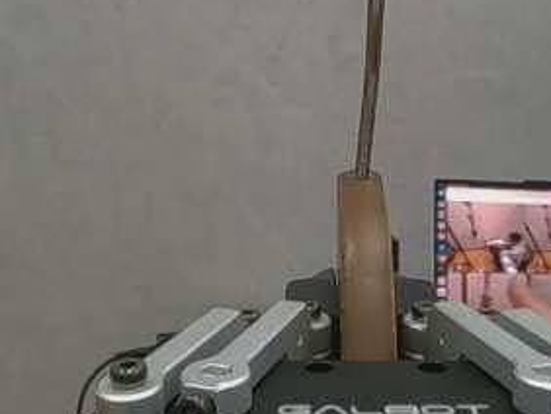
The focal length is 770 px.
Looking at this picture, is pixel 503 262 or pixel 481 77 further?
pixel 481 77

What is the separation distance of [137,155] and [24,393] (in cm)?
42.4

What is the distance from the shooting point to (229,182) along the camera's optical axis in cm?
121.9

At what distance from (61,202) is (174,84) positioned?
0.256 m

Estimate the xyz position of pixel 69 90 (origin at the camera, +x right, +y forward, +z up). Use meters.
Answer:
(-0.318, 1.198, 0.182)

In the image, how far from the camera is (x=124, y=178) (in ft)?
4.005

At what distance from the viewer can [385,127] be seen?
119.0 centimetres

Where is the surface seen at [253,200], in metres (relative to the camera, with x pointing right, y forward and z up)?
(-0.034, 1.224, 0.013)

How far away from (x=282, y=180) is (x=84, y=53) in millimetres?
364

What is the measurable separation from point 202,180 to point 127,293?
0.216m

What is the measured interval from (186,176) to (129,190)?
91 mm

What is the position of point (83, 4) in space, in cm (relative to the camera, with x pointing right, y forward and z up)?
(-29.6, 117.3, 31.3)

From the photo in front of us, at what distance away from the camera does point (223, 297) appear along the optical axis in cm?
125.4

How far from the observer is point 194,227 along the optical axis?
4.044ft

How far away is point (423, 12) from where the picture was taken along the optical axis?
116.6cm

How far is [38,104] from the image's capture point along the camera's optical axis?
120.2 cm

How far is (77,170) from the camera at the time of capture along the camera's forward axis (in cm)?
122.0

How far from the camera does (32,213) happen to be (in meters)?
1.233

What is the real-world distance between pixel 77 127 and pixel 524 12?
2.375ft
